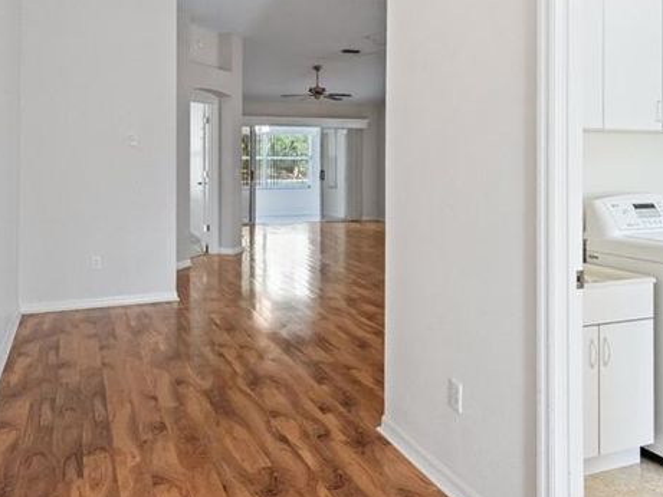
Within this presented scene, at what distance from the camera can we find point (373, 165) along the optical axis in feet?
43.6

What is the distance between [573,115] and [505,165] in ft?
0.99

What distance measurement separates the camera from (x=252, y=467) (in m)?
2.71

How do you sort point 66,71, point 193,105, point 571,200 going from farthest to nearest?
point 193,105
point 66,71
point 571,200

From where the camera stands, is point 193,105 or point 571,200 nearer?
point 571,200

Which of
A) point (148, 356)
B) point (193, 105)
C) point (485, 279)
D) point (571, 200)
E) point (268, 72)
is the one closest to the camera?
point (571, 200)

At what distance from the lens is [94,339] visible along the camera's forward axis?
14.7ft

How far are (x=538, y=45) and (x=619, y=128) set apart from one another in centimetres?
123

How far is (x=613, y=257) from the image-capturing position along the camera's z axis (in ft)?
9.52

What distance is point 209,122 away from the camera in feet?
27.0

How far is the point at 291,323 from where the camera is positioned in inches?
195

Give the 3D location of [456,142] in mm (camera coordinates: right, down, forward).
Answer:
(464, -400, 2327)

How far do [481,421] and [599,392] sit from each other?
2.00 feet

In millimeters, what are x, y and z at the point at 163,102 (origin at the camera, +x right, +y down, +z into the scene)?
(-1430, -1260, 5330)

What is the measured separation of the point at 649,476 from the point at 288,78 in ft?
30.2

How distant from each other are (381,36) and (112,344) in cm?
493

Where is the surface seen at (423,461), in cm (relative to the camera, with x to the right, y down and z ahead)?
(36, 82, 266)

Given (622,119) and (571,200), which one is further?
(622,119)

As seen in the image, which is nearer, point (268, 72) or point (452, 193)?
point (452, 193)

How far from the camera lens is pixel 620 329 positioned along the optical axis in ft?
8.50

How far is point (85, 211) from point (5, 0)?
1920mm

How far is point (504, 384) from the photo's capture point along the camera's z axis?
217 centimetres

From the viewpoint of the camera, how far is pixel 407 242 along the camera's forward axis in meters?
2.72
